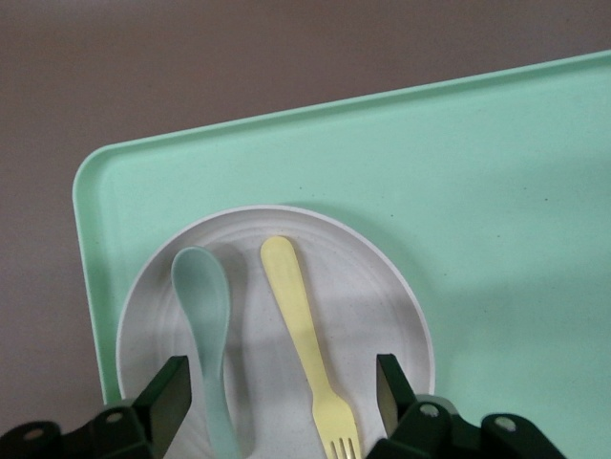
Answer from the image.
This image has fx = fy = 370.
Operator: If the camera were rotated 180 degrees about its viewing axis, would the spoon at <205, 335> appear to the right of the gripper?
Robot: Yes
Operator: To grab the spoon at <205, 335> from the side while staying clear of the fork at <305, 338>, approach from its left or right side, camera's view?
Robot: Left
